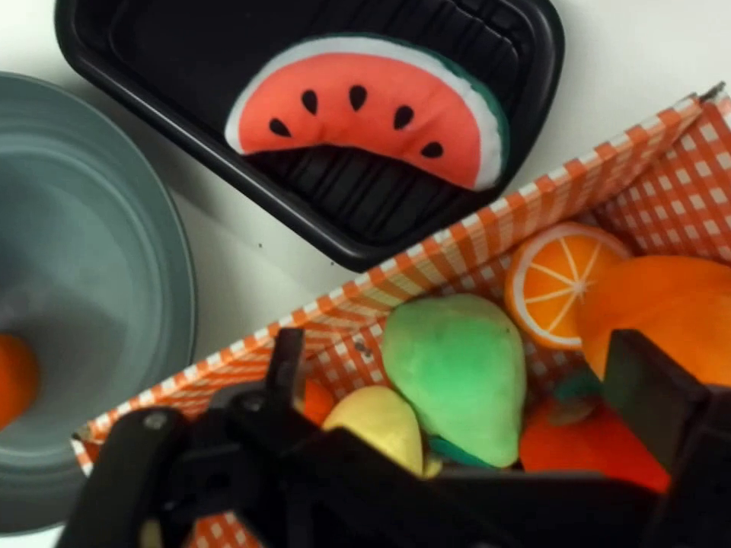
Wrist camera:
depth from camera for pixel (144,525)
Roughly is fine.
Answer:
about 82 millimetres
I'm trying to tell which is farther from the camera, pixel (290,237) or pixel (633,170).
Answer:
pixel (290,237)
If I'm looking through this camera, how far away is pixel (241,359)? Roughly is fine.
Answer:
about 213 millimetres
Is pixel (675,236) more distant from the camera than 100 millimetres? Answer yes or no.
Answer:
yes
